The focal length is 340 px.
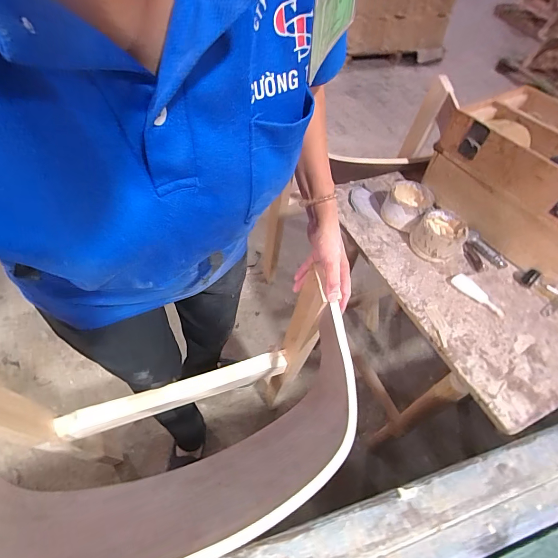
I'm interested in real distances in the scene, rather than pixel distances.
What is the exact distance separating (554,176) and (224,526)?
2.146 feet

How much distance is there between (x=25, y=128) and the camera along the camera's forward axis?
158 millimetres

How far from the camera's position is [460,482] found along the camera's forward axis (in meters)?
0.386

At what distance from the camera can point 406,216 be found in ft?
2.062

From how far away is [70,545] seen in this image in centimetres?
35.9

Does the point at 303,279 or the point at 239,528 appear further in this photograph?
the point at 303,279

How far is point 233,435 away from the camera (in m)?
1.013

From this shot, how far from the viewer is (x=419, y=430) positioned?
1163 mm

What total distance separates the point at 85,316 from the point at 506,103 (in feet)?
2.733

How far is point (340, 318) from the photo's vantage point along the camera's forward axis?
0.485 m

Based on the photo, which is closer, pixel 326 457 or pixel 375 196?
pixel 326 457

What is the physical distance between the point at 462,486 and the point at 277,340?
0.848 meters

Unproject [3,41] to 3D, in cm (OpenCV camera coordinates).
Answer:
(-9.5, -8.2, 11.8)

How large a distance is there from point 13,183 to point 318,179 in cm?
36.0

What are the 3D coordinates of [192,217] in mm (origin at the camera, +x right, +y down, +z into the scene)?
(-64, -45, 253)

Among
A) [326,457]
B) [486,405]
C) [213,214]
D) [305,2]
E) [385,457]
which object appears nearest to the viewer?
[305,2]

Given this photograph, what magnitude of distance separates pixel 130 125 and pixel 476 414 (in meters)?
1.227

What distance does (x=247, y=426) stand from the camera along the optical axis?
1.031m

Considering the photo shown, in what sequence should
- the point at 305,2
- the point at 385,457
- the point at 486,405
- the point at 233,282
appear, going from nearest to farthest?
the point at 305,2, the point at 486,405, the point at 233,282, the point at 385,457

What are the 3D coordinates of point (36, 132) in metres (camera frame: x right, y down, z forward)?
(-0.115, -0.069, 0.162)

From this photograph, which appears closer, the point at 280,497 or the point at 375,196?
the point at 280,497

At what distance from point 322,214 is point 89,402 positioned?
1.000m

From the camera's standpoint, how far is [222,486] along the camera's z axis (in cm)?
42.2
